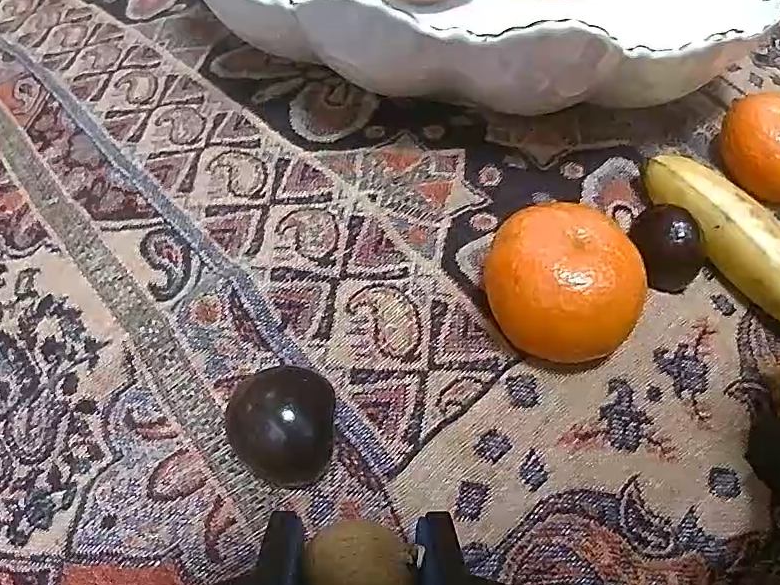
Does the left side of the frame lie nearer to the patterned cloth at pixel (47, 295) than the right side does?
yes

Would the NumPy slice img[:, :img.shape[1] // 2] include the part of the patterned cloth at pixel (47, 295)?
yes

